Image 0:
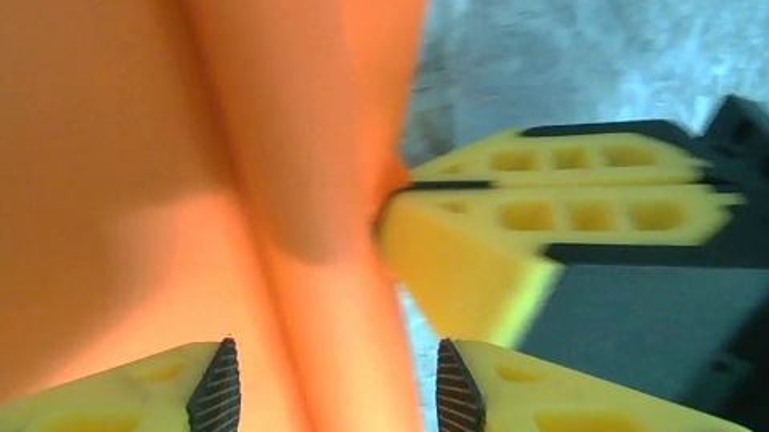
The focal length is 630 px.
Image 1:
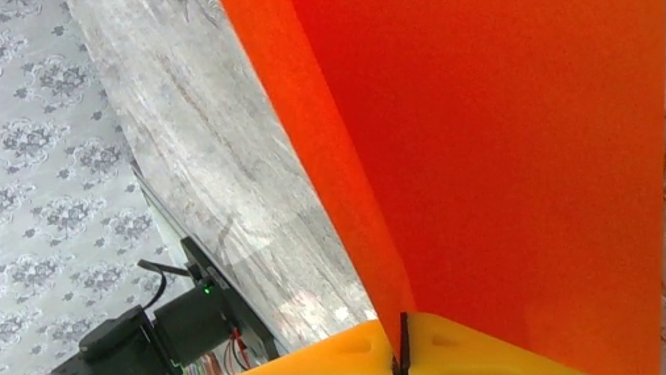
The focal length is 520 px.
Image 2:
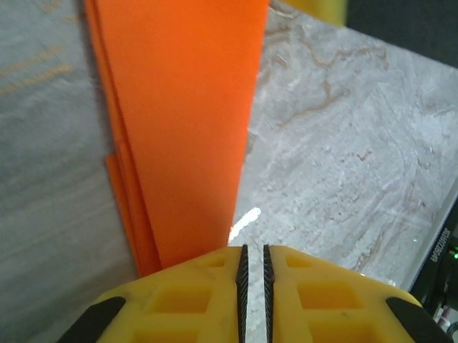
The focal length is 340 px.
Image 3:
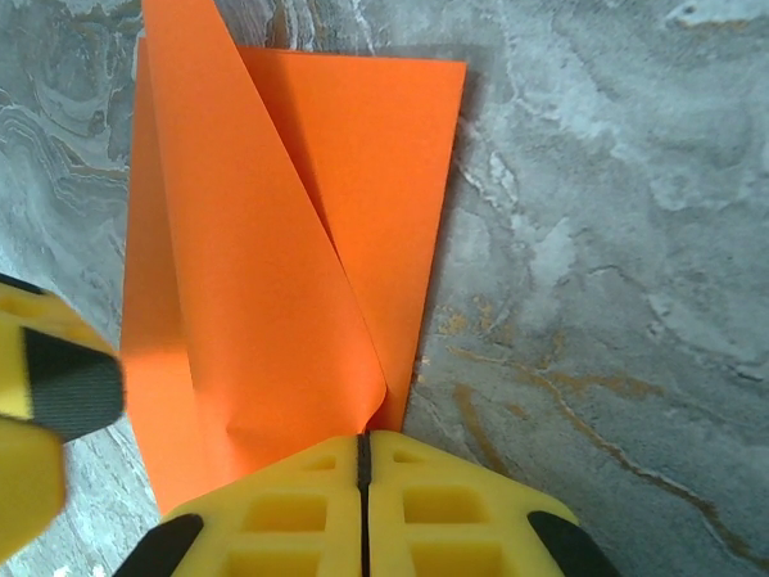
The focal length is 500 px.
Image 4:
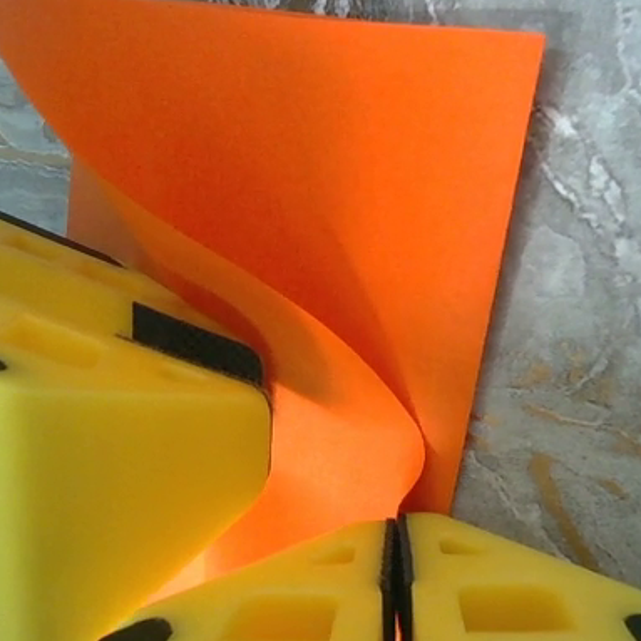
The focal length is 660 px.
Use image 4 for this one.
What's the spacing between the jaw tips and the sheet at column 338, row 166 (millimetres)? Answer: approximately 55 millimeters
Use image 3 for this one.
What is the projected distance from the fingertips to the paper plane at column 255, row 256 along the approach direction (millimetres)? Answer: approximately 20 millimeters
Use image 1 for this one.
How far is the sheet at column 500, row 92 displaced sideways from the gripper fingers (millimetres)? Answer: right 20 millimeters
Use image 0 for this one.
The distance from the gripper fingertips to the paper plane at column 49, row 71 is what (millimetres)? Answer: approximately 59 millimeters
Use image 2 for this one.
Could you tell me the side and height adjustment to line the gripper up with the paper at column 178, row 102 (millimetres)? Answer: left 19 millimeters, up 44 millimeters
